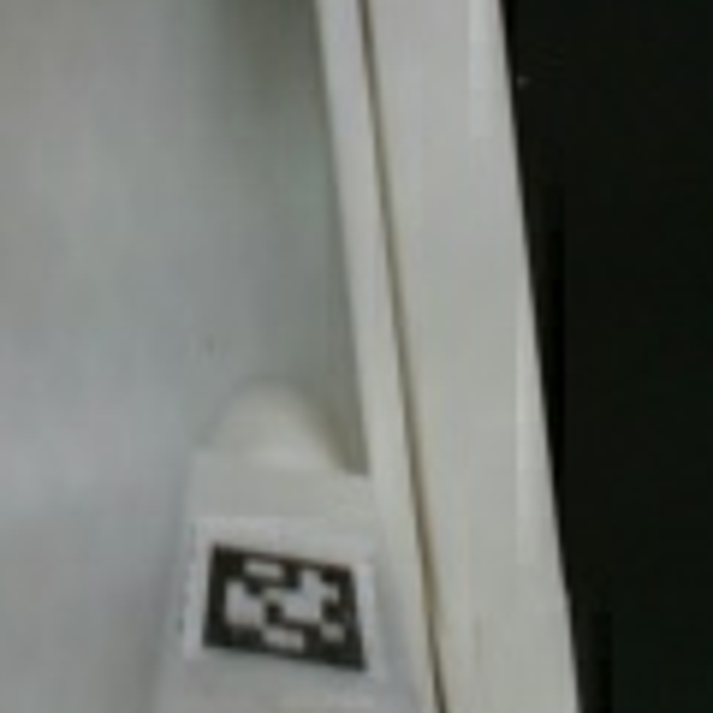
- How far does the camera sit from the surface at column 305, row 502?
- It's roughly 5.8 inches from the lens.
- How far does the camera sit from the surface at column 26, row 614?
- It's roughly 7.2 inches from the lens.
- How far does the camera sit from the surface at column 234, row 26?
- It's roughly 6.8 inches from the lens.
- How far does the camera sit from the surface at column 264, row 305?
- It's roughly 7.0 inches from the lens.
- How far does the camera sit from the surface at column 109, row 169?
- It's roughly 6.8 inches from the lens.
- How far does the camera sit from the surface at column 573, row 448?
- It's roughly 7.4 inches from the lens.
